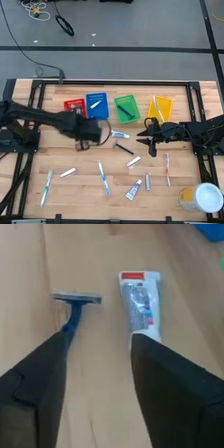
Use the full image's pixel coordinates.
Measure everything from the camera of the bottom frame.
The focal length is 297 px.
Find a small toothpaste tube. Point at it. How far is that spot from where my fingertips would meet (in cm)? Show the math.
Where the fingertips would meet: at (105, 344), depth ≈ 10.9 cm
Small toothpaste tube: at (137, 302), depth ≈ 23.6 cm
Ahead = object depth − fingertip depth = 23.6 − 10.9 = 12.7 cm
Right of the fingertips ≈ 3.8 cm
Down from the fingertips ≈ -1.2 cm
Total distance = √(ahead² + right² + down²) = √(12.7² + 3.8² + (-1.2)²) = 13.3 cm
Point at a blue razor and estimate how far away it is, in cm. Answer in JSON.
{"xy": [75, 312], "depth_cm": 25.0}
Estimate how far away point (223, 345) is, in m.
0.221
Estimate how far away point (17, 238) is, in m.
0.329
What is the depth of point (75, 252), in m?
0.305
